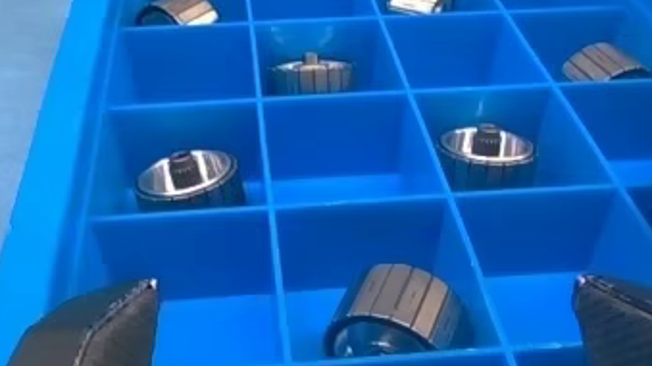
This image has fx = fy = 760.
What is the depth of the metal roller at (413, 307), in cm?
19.5
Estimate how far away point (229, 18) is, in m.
0.34
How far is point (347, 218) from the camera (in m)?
0.22
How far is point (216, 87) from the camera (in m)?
0.31
